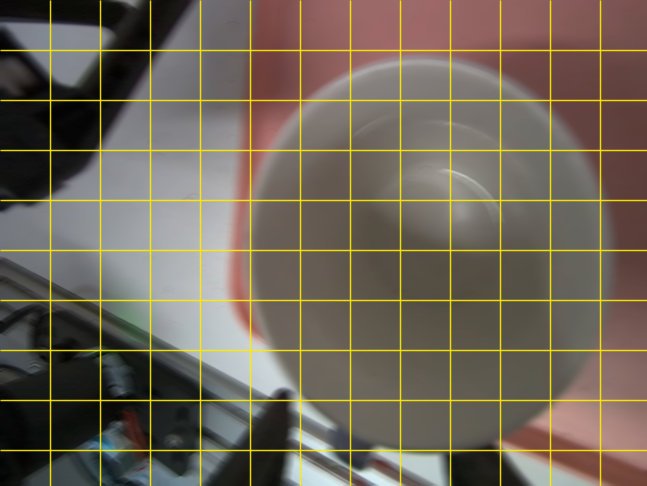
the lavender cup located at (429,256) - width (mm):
86
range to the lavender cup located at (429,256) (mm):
136
